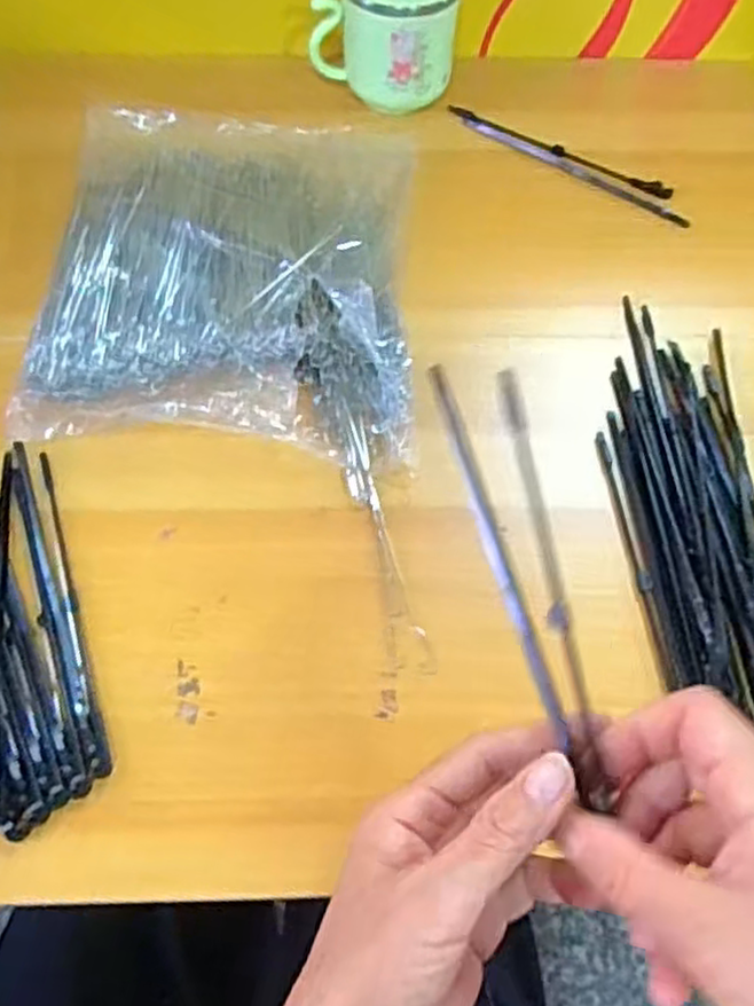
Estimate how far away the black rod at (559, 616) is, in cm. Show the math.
Edge pixels: (507, 370), (599, 811)
Physical size ≈ 15.9 cm
Size in pixels = sqrt((599 - 507)^2 + (811 - 370)^2) = 450 px
Focal length ≈ 800 px
Depth = focal length * physical size / size in pixels = 800 * 15.9 / 450 = 28.3 cm
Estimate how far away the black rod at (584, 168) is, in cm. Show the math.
Edge pixels: (447, 109), (688, 221)
Physical size ≈ 18.7 cm
Size in pixels = sqrt((688 - 447)^2 + (221 - 109)^2) = 266 px
Depth = focal length * physical size / size in pixels = 800 * 18.7 / 266 = 56.2 cm
